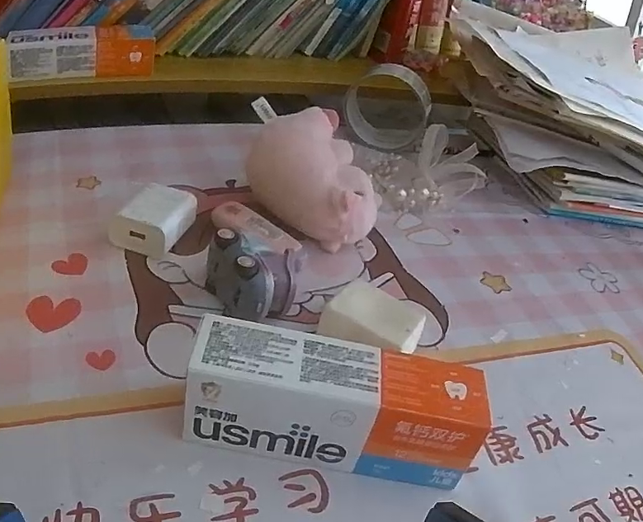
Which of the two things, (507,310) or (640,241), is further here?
(640,241)

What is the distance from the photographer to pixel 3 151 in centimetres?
42.9

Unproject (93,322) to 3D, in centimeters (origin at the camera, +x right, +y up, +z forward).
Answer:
(-13.6, -3.5, 34.9)

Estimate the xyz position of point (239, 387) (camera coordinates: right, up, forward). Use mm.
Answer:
(-36, -57, 270)

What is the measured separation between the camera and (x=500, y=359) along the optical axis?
399 millimetres

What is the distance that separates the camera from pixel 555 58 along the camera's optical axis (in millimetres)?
653

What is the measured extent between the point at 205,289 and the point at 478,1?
61.7cm

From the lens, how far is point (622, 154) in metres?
0.571

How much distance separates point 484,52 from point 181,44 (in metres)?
0.325

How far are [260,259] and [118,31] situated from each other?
0.343 m

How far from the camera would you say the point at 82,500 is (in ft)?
0.833

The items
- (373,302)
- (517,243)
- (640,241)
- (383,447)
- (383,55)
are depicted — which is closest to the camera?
(383,447)

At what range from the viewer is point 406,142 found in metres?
0.631

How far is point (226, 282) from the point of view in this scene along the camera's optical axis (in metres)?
0.366

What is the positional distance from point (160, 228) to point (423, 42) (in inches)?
18.92

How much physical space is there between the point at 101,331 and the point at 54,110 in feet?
1.154

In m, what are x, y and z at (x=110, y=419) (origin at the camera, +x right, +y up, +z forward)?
(-0.108, -0.080, 0.295)

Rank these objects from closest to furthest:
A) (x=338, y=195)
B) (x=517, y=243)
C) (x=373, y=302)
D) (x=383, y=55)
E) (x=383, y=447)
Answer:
(x=383, y=447) → (x=373, y=302) → (x=338, y=195) → (x=517, y=243) → (x=383, y=55)

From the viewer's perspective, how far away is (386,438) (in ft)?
0.932

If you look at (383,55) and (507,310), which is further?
(383,55)

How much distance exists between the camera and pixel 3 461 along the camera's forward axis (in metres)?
0.259

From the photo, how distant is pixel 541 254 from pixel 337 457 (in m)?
0.315

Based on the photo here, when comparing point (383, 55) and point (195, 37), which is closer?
point (195, 37)
